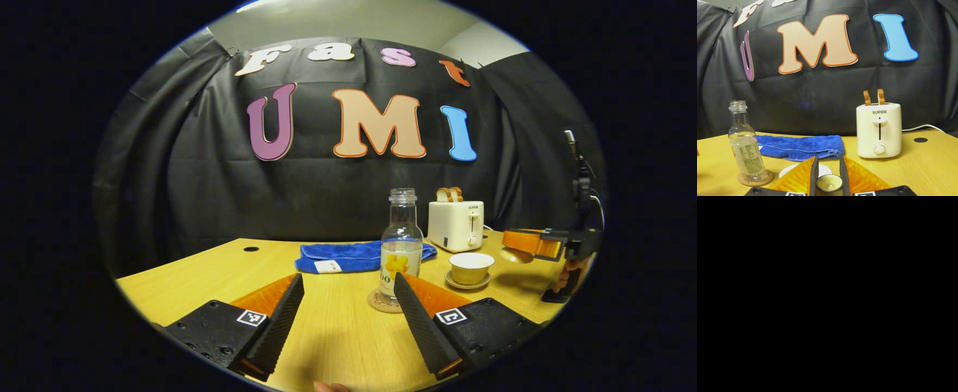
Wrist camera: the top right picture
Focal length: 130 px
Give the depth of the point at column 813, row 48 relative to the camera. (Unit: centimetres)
The point at column 813, row 48 sits about 57.9 cm away.
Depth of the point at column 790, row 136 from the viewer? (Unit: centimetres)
65.6 cm or so.
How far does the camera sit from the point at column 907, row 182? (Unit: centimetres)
17.4 cm or so.
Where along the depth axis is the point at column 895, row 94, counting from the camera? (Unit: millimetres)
Maybe 518 mm.
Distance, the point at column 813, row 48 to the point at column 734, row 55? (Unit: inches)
approx 22.8 in
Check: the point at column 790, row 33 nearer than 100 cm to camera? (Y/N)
Y
